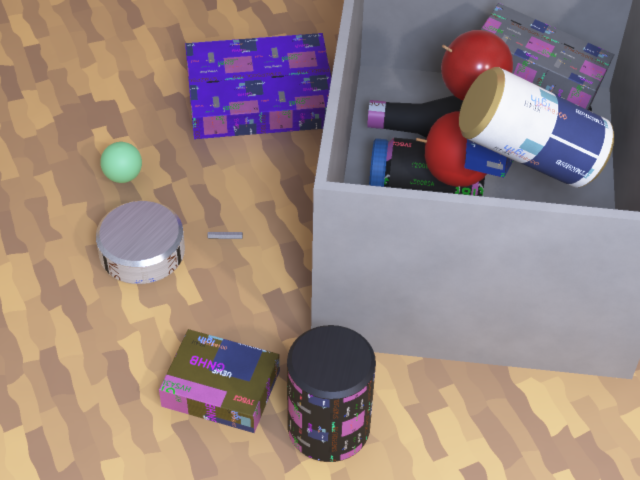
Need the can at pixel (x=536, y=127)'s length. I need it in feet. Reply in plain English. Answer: around 0.4 ft
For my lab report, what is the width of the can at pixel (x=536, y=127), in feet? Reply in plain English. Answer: About 0.2 ft.
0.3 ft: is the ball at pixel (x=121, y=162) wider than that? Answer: no
